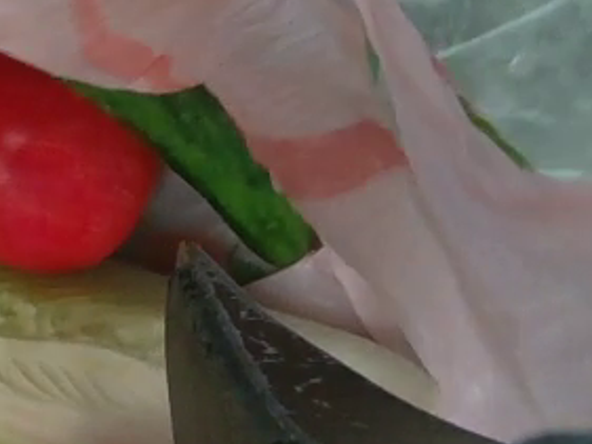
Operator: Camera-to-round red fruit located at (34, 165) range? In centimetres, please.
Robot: 25.9 centimetres
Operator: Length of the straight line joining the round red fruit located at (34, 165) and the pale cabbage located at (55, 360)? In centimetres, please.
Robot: 6.2 centimetres
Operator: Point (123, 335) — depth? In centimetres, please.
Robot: 28.0 centimetres
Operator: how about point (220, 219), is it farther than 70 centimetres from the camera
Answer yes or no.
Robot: no
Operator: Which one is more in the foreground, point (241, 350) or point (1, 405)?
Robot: point (241, 350)
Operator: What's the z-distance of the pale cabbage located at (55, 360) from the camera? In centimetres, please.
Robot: 27.5 centimetres
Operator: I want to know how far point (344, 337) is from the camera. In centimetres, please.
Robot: 29.5 centimetres
